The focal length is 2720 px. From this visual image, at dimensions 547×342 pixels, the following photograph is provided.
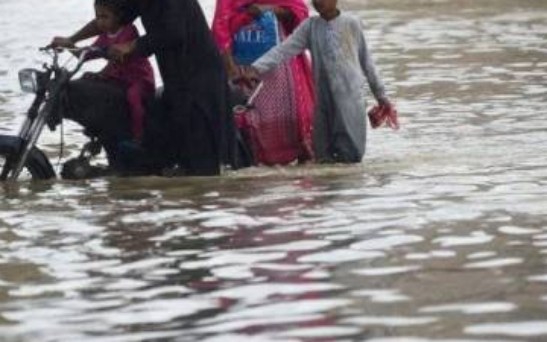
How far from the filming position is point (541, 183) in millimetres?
11965

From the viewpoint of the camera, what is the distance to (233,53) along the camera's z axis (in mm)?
13517

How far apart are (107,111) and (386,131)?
11.1 feet

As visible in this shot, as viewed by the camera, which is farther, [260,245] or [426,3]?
[426,3]

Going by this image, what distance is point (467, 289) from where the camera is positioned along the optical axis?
28.8 ft

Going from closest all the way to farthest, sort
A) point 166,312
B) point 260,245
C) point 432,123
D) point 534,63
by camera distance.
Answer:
point 166,312
point 260,245
point 432,123
point 534,63

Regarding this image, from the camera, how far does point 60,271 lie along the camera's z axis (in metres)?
9.72

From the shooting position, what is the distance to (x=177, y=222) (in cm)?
1108

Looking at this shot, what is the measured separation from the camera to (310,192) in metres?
12.0

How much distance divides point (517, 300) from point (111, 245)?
2.40 m

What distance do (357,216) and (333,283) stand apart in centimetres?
191

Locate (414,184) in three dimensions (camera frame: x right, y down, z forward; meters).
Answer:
(0.63, 0.06, 12.14)

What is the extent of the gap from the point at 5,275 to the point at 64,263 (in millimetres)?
302

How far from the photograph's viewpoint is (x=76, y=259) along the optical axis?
33.0 feet

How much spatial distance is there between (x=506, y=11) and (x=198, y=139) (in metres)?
17.0

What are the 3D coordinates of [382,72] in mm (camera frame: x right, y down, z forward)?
(814, -740, 20399)

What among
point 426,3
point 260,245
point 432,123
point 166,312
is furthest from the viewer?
point 426,3

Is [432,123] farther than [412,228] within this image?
Yes

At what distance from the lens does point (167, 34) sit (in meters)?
12.3

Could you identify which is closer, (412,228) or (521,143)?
(412,228)

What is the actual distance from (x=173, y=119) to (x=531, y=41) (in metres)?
11.3

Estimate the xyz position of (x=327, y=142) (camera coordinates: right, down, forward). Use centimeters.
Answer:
(26, -14, 1324)

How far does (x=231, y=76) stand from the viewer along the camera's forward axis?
42.7 ft
